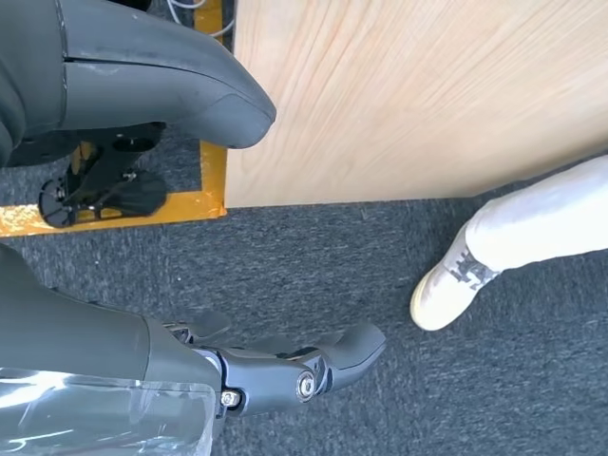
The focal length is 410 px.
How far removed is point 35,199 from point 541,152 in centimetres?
88.4

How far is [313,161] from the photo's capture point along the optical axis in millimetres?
578

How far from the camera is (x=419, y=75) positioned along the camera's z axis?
36.3 cm

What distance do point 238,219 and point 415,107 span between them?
1.573 feet

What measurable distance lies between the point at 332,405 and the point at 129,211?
547mm

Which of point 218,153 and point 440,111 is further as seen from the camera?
point 218,153

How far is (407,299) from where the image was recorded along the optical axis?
0.88 meters

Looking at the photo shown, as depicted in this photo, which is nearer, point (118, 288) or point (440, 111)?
point (440, 111)

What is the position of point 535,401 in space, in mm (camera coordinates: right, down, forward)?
(494, 373, 903)

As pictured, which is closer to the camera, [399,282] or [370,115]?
[370,115]

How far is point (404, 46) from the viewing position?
0.32 m

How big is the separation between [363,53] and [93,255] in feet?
2.15

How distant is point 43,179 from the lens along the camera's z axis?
0.76m

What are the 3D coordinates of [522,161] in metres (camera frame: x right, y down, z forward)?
(0.352, -0.108, 0.689)

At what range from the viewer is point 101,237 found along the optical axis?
2.505 ft

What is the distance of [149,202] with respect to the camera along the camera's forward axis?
76.2cm

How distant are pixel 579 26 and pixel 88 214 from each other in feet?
2.46

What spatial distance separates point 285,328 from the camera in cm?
81.4

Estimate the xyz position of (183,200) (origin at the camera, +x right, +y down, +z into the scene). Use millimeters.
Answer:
(-242, -54, 808)

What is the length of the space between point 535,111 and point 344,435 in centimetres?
65.5

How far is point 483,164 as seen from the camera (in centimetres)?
69.0
